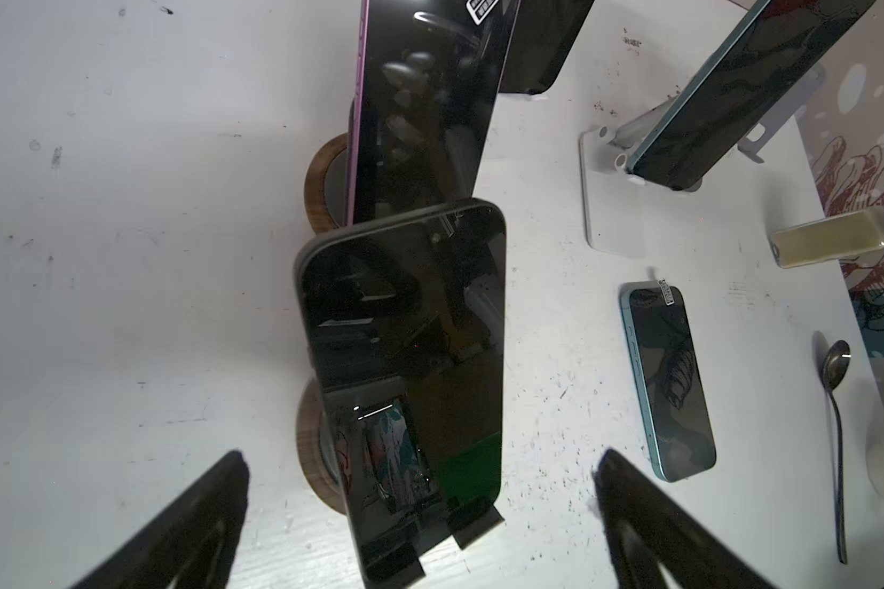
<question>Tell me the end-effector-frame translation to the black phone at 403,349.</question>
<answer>left 1 centimeter, then up 1 centimeter, then forward 3 centimeters</answer>
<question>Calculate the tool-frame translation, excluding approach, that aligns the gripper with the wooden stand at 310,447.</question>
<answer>left 6 centimeters / down 9 centimeters</answer>
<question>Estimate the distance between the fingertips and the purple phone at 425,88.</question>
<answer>~14 centimeters</answer>
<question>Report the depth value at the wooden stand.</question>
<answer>~20 centimeters</answer>
